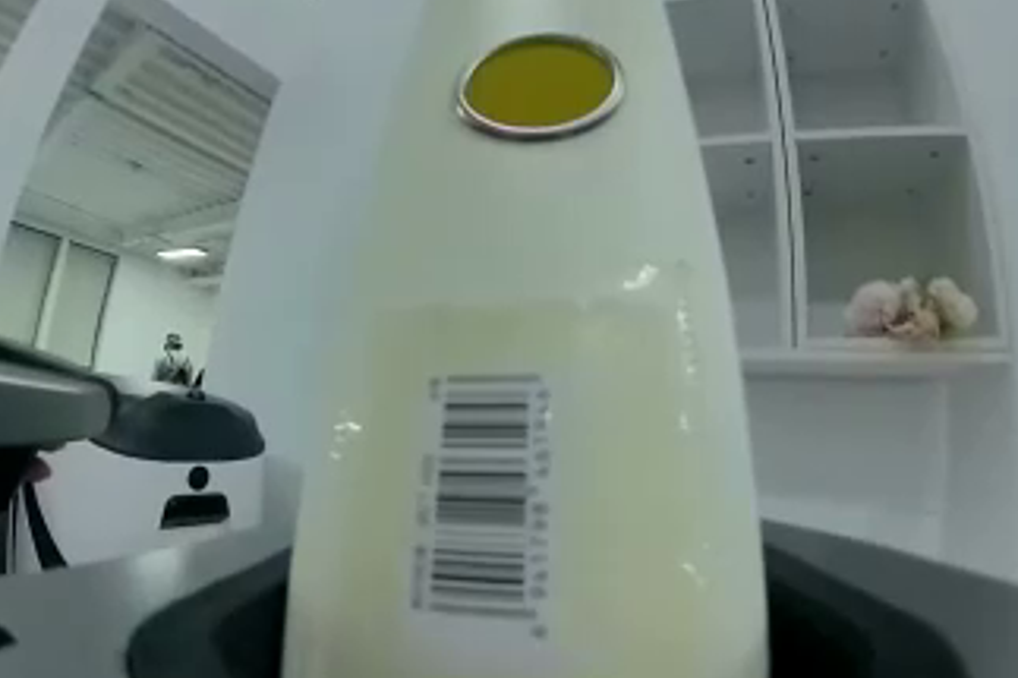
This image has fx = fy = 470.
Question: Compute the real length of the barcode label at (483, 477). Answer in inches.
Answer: It measures roughly 1.3 inches.

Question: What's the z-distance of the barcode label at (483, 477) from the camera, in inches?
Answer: It's 2.5 inches away.

